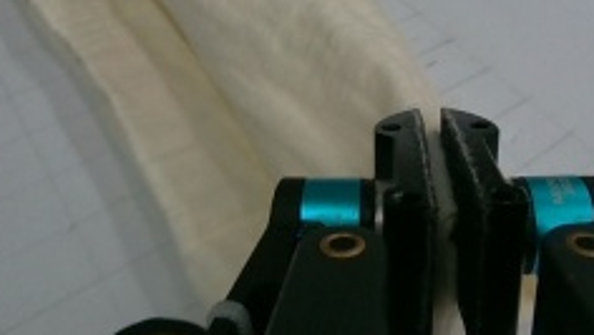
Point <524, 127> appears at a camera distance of 17.6cm.
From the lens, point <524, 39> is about 20.4cm away.
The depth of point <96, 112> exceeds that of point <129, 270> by 3.4cm.
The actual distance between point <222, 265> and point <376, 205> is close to 6.6cm.
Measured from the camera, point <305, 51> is 12.1cm away.
